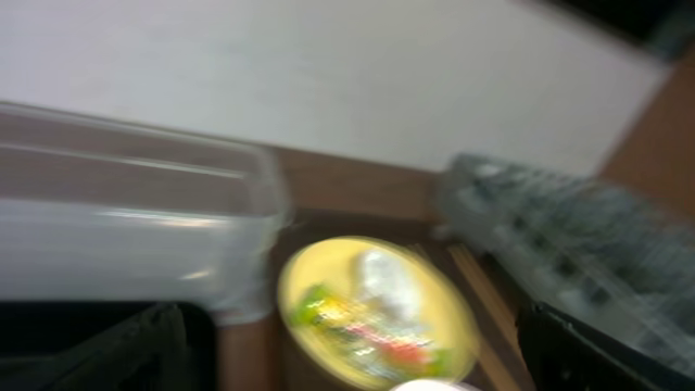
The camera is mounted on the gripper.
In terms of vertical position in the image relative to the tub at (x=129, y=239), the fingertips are further down.
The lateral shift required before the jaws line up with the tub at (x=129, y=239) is 6 inches left.
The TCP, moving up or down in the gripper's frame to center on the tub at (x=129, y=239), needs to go 2 inches down.
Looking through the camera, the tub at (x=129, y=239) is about 9 inches away.
